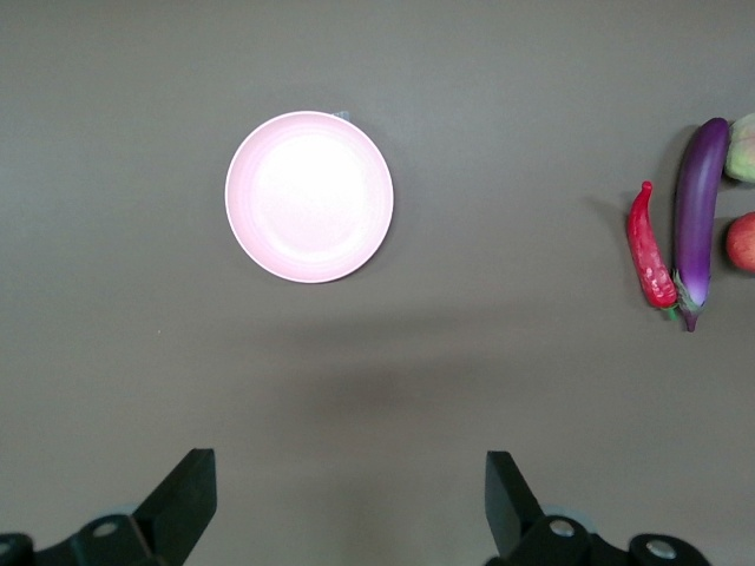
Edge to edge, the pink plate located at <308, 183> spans 0.197 m.
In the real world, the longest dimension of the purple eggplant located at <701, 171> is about 0.223 m.
